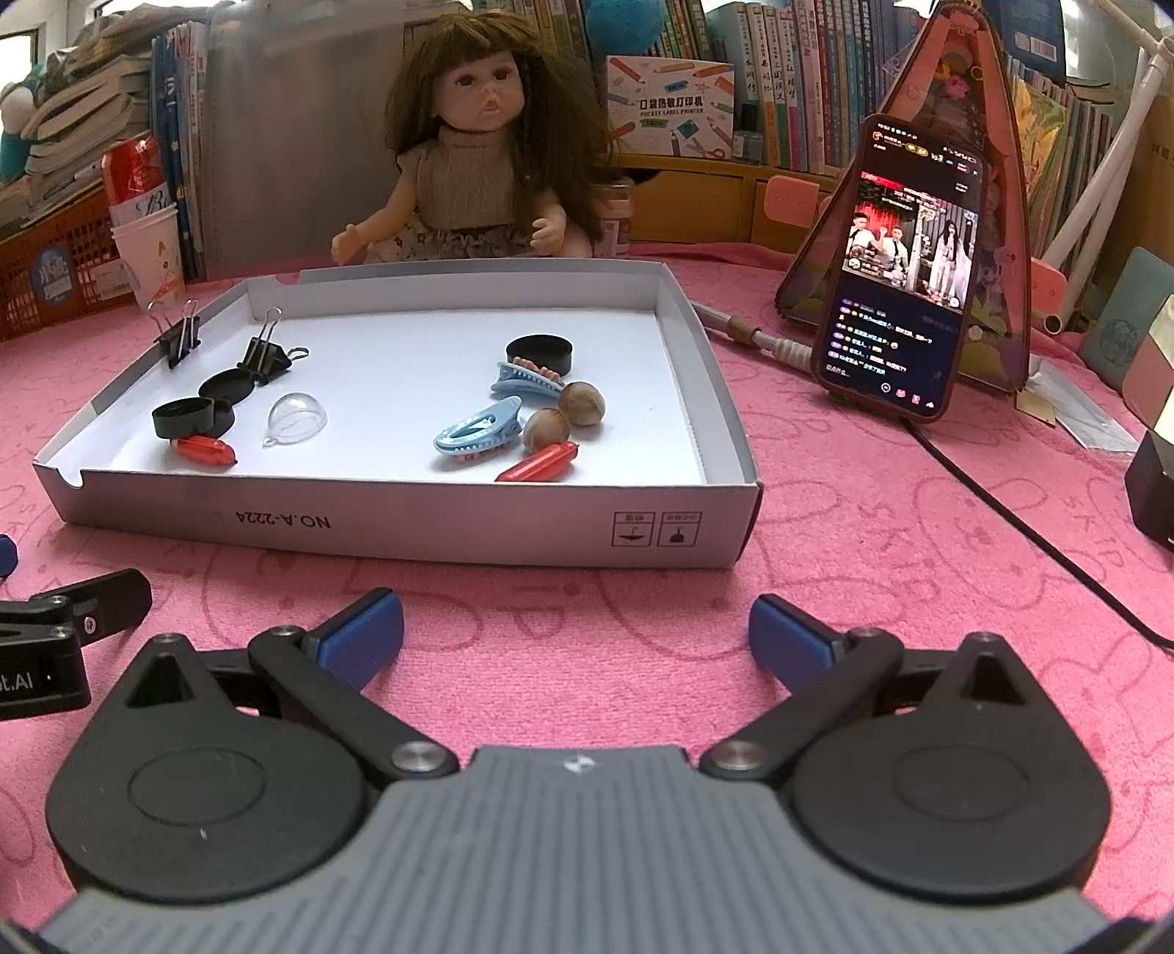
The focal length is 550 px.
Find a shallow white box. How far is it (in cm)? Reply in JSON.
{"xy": [405, 346], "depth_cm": 29.8}
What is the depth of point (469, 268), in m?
0.330
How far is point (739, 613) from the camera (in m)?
0.160
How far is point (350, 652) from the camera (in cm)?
10.2
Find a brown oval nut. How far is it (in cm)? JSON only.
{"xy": [580, 402], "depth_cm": 22.6}
